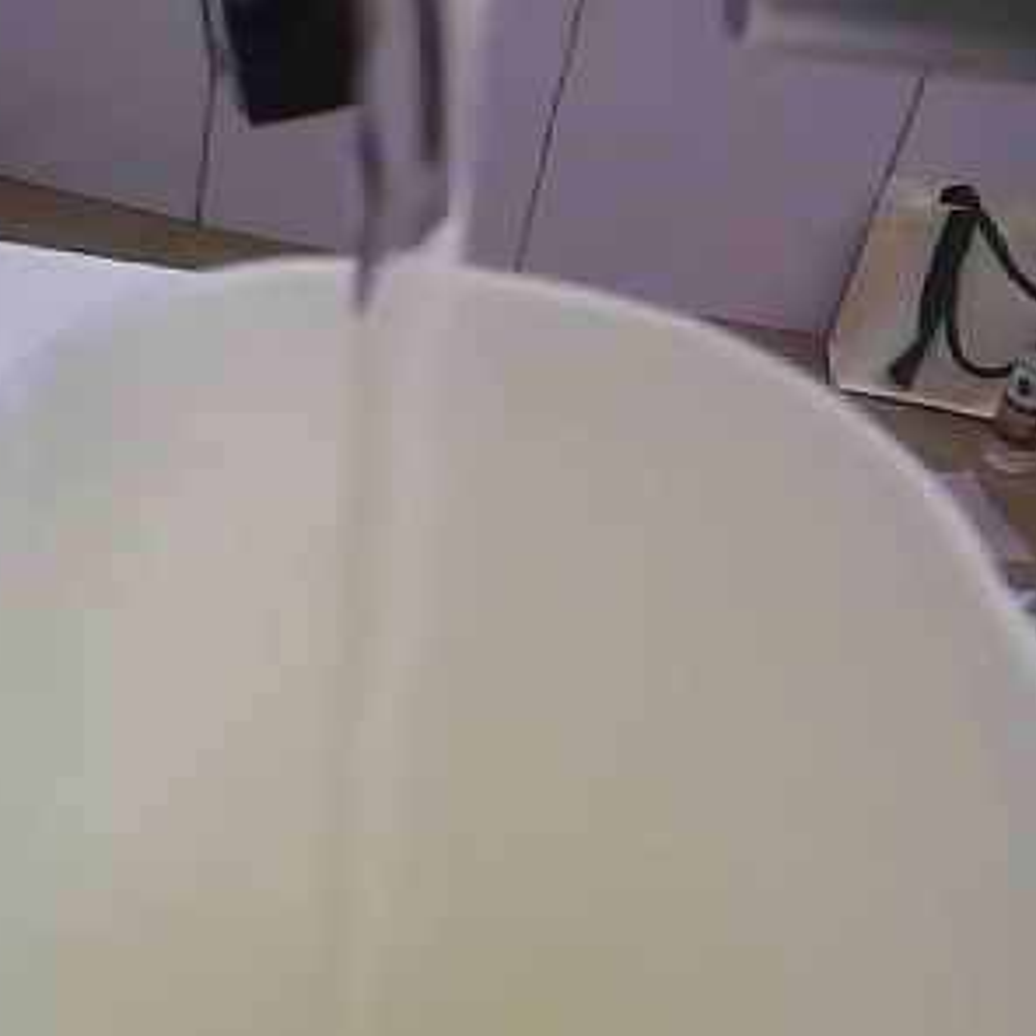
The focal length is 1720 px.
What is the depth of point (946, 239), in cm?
201.1
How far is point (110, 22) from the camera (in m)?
1.95
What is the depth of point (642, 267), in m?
2.11
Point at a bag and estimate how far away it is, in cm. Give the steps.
Location: (960, 278)
Opposite edges: (976, 413), (1020, 204)
Apparent size = √((1020 - 976)² + (413 - 204)²) = 214 px
Physical size ≈ 24.8 cm
Depth = focal length × physical size / apparent size = 1720 × 24.8 / 214 = 199.3 cm
